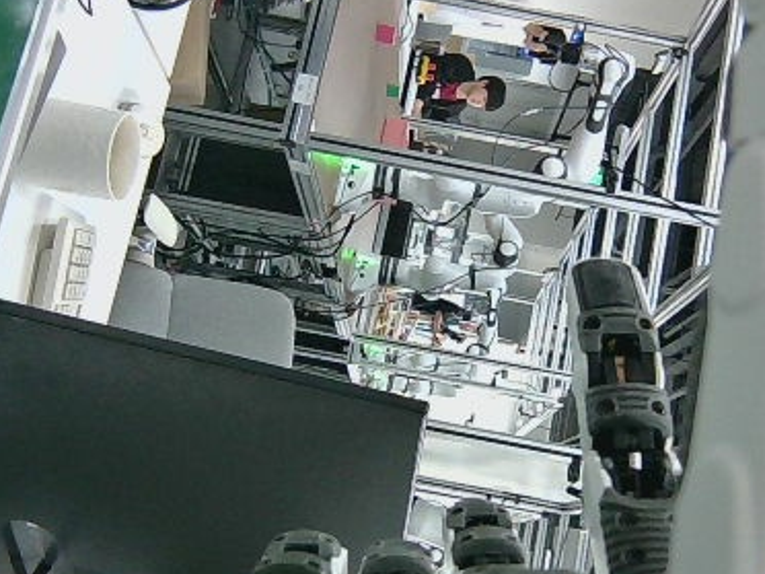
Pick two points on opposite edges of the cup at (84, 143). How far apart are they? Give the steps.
Physical size ≈ 8.0 cm
Edges: (75, 193), (91, 106)
Apparent size = √((91 - 75)² + (193 - 106)²) = 88 px
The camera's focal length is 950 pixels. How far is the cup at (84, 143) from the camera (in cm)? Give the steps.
Depth = focal length × physical size / apparent size = 950 × 8.0 / 88 = 86.4 cm
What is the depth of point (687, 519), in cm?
9.8
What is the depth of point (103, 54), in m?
1.029
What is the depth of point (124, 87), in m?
1.112
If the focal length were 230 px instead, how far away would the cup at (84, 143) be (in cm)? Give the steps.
Depth = focal length × physical size / apparent size = 230 × 8.0 / 88 = 20.9 cm
